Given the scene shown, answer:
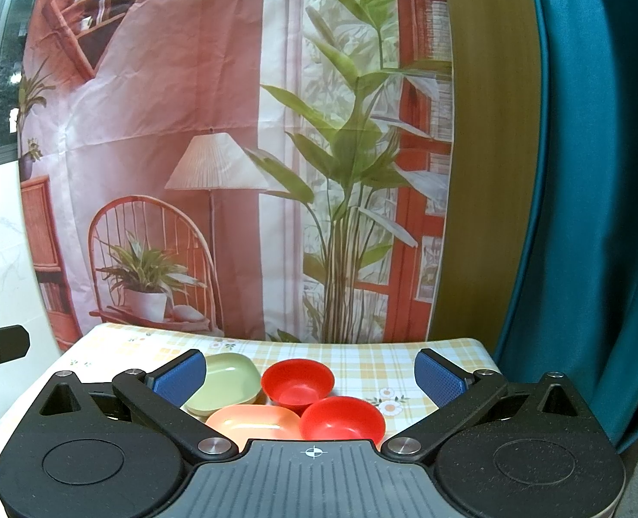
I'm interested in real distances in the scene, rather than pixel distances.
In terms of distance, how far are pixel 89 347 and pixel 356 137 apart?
75.2 centimetres

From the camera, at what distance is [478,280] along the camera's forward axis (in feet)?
2.369

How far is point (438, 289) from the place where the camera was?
687 millimetres

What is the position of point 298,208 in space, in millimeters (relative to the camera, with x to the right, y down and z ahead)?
(-41, -105, 659)

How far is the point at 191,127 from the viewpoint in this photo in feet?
2.025

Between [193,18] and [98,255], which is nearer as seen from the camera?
[193,18]

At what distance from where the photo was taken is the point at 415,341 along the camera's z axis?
2.375 feet

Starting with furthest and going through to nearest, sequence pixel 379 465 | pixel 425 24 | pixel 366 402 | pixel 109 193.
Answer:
1. pixel 109 193
2. pixel 425 24
3. pixel 366 402
4. pixel 379 465

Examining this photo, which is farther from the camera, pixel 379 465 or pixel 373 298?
pixel 373 298

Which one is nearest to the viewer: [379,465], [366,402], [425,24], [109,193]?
[379,465]

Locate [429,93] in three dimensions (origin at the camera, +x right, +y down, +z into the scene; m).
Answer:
(0.219, -0.331, 0.555)

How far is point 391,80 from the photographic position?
0.555m

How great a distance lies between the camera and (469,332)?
771 millimetres

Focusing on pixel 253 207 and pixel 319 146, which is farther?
pixel 253 207

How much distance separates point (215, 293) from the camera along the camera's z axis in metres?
0.748

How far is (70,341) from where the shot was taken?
86.0cm

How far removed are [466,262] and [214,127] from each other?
63.0 cm

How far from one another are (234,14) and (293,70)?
0.202 meters

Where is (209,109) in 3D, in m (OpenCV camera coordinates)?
(-0.229, -0.318, 0.603)

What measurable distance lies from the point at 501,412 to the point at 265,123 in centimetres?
63.8

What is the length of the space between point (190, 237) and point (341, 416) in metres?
0.508

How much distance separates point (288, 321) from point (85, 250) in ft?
2.024

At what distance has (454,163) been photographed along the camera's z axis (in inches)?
23.63
